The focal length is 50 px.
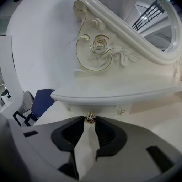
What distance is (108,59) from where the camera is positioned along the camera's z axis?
5.92 inches

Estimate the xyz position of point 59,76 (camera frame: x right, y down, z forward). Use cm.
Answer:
(-17.4, -7.7, 26.3)

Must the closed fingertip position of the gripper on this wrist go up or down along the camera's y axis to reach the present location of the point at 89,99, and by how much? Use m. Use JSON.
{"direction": "up", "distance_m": 0.041}

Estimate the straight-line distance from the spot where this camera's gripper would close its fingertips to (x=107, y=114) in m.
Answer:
0.048

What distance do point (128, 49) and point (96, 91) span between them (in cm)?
17.6

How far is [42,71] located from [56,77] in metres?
0.133

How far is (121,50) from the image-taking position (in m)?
0.131

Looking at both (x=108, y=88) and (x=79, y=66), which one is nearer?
(x=108, y=88)

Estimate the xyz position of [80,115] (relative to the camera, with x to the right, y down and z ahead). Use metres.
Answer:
(-0.025, 0.059, 0.123)

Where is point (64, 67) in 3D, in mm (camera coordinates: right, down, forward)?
(-128, -112, 234)

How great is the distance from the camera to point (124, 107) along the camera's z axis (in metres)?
0.106

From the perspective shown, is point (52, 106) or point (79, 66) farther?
point (52, 106)

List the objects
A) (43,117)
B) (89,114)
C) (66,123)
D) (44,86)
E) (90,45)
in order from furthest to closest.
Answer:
1. (44,86)
2. (43,117)
3. (90,45)
4. (89,114)
5. (66,123)

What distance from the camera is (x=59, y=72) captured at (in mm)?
251

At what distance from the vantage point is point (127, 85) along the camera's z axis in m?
0.091

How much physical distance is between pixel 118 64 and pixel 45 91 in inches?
18.62

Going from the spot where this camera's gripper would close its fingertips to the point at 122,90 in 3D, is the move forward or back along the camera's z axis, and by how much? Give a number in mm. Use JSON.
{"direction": "back", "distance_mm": 30}

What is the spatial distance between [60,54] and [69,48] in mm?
57

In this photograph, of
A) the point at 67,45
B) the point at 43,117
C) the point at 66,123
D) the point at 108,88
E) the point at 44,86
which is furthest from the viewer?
the point at 44,86

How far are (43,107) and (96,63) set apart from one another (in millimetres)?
466

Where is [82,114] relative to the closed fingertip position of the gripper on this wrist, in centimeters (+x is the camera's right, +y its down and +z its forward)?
(-0.9, 0.1, 1.3)

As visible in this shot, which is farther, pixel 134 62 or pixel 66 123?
pixel 134 62

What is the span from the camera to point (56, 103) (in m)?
0.235

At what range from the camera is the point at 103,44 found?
11.9cm

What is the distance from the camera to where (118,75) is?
169 millimetres

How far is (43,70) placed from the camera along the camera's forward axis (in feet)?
0.862

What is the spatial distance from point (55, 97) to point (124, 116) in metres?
0.167
